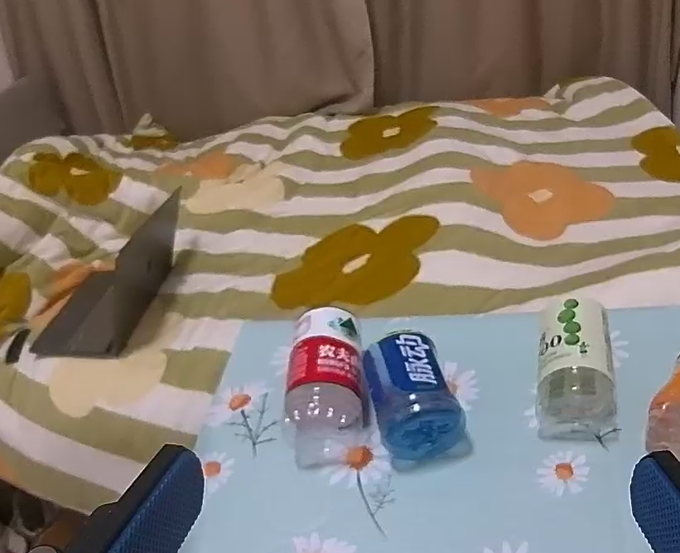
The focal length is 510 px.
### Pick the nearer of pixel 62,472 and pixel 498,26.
Pixel 62,472

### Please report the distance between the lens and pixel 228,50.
1486 millimetres

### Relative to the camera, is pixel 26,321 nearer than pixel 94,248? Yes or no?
Yes

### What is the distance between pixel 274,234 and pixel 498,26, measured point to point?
982 millimetres

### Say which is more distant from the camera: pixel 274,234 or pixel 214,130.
Pixel 214,130

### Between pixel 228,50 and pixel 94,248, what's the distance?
768 millimetres

